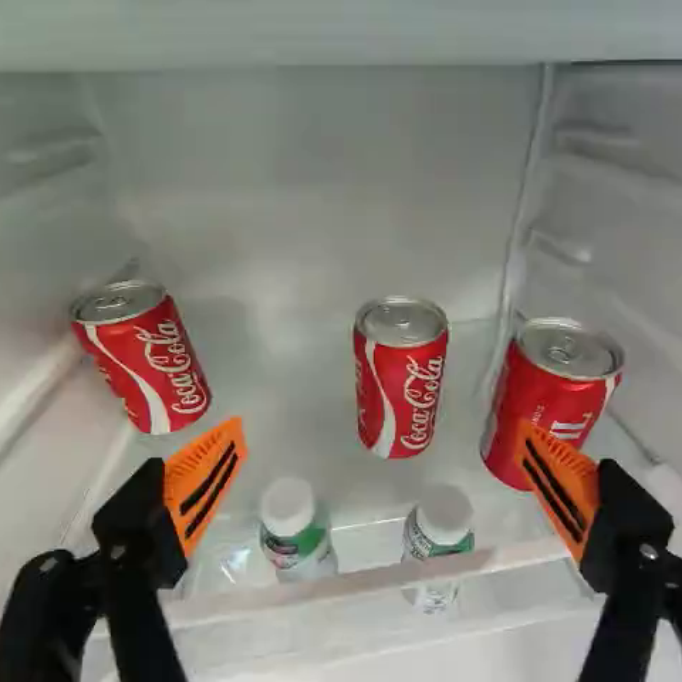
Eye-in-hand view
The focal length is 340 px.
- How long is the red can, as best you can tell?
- That's around 11.6 cm.
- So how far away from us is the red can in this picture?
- The depth is 20.3 cm.
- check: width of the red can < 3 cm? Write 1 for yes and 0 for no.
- 0
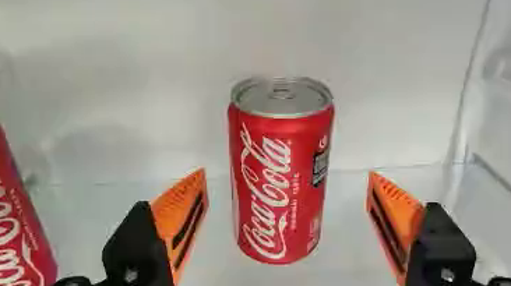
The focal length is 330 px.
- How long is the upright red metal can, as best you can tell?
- That's around 11.0 cm.
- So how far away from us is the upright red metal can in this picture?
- The depth is 16.9 cm.
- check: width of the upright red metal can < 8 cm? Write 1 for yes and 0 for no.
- 1
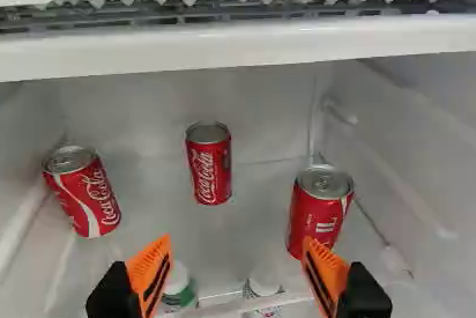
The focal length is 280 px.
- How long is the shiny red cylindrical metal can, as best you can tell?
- That's around 11.0 cm.
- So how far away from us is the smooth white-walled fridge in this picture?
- The depth is 22.6 cm.
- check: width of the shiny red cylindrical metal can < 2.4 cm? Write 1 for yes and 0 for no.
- 0
